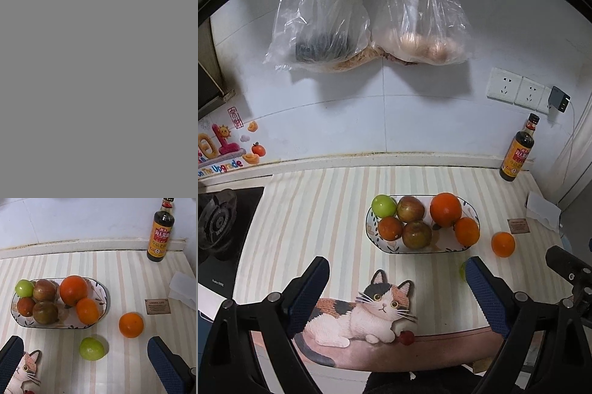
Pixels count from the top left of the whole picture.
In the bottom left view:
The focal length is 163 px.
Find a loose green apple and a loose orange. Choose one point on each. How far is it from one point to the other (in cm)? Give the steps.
Loose green apple: at (92, 348), depth ≈ 33.5 cm
Loose orange: at (131, 325), depth ≈ 35.7 cm
Offset in the image plane ≈ 10.1 cm
Depth offset = 35.7 - 33.5 = 2.2 cm
Total distance = √(offset in the image plane² + depth offset²) = √(10.1² + 2.2²) = 10.3 cm
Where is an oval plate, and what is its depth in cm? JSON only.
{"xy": [103, 303], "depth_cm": 41.8}
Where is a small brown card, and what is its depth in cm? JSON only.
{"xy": [157, 307], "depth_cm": 42.2}
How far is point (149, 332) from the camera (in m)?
0.388
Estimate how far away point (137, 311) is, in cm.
42.2
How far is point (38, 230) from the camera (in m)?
0.497
